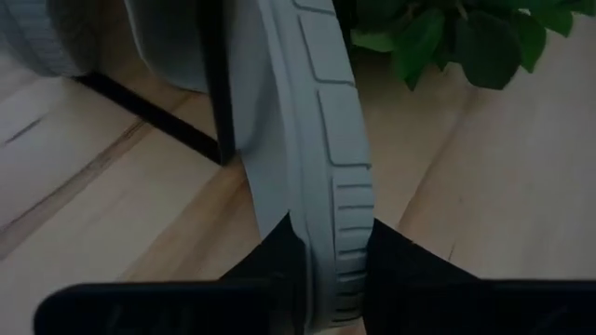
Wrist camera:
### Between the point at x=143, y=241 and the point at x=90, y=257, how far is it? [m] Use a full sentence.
Taking depth into account, the point at x=90, y=257 and the point at x=143, y=241 are 0.023 meters apart.

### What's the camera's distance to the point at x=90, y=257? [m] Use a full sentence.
The z-distance from the camera to the point at x=90, y=257 is 0.139 meters.

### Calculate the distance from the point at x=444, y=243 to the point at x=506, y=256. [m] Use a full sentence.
Taking depth into account, the point at x=444, y=243 and the point at x=506, y=256 are 0.038 meters apart.

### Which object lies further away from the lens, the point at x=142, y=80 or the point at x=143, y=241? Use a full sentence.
Given the point at x=142, y=80 and the point at x=143, y=241, the farther one from the lens is the point at x=142, y=80.

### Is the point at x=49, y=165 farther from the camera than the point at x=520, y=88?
no

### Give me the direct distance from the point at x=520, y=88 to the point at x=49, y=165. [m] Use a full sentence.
The distance of the point at x=520, y=88 from the point at x=49, y=165 is about 0.312 meters.

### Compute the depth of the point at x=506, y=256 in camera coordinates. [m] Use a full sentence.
The photo places the point at x=506, y=256 at a depth of 0.171 meters.

